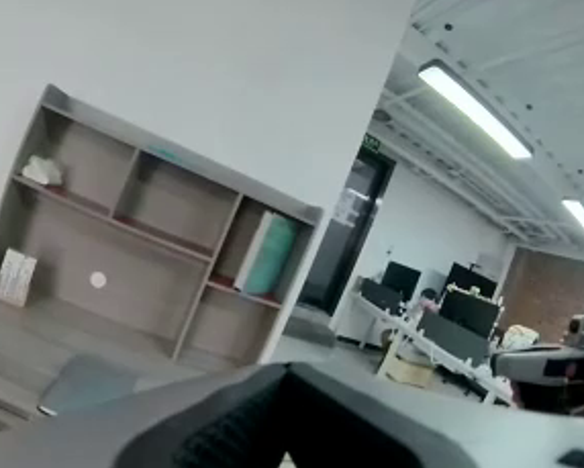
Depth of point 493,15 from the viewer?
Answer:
~1.46 metres
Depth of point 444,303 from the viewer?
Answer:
~2.81 metres
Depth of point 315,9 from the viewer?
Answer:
~0.96 metres
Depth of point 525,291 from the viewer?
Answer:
~4.67 metres
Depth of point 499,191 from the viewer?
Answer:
~3.63 metres
